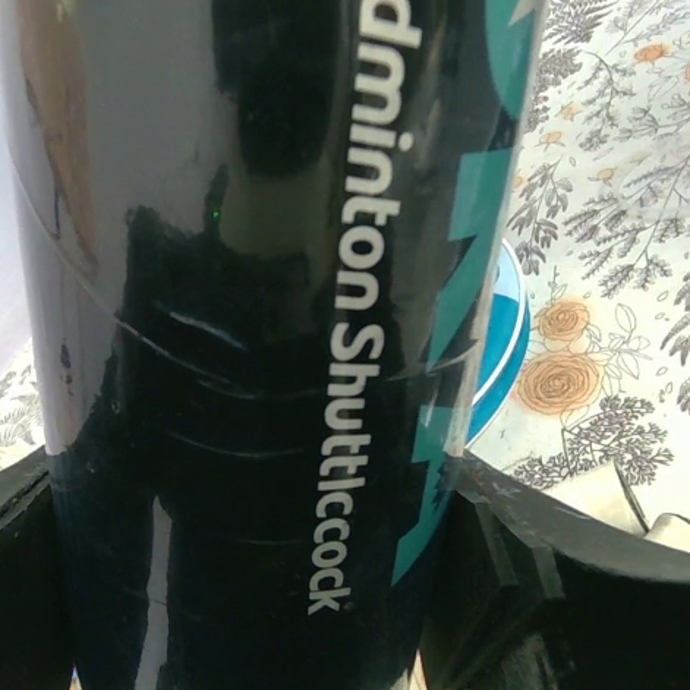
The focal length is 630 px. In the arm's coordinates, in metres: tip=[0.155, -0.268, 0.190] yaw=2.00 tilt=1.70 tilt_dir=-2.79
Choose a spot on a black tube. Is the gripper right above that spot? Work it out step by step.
Black tube: at (249, 135)
Spot straight below the gripper: (495, 686)
Error right in the picture ≈ 0.047 m (measured in the arm's xy plane; from this camera angle, the point appears left of the landing spot)
Error up in the picture ≈ -0.046 m (measured in the arm's xy plane; from this camera angle, the point appears above the landing spot)
Picture right, in the arm's axes = (cos(yaw), sin(yaw)) = (cos(2.00), sin(2.00)) = (-0.416, 0.909)
Picture up, in the arm's axes = (-sin(yaw), cos(yaw)) = (-0.909, -0.416)
Move = error right · picture right + error up · picture up = 0.047 · (-0.416, 0.909) + (-0.046) · (-0.909, -0.416) = (0.022, 0.062) m
New position = tip + move = (0.155, -0.268) + (0.022, 0.062) = (0.177, -0.206) m
Length of the move = √(0.022² + 0.062²) = 0.066 m
Lined up (within 0.02 m)? 0.066 ≥ 0.02, so no
